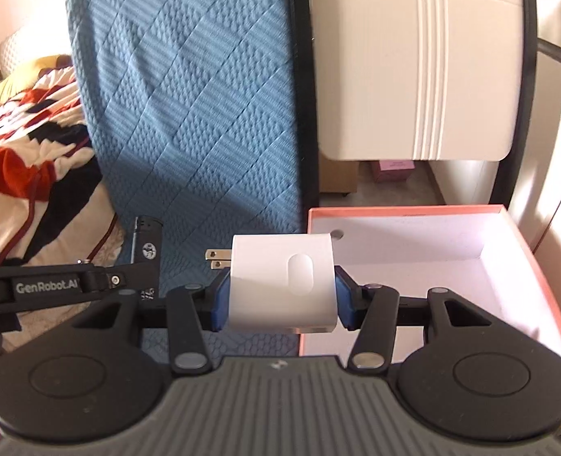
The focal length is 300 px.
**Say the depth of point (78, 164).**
Estimated at 47 centimeters.

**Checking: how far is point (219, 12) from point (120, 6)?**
roughly 16 centimeters

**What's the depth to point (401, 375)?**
I'd say 5 centimeters.

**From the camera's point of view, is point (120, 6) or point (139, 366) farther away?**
Point (120, 6) lies farther out.

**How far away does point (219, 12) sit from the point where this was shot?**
That's 30 centimeters.

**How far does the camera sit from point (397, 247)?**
45 centimeters from the camera.

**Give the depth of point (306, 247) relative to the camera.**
Estimated at 13 centimeters.

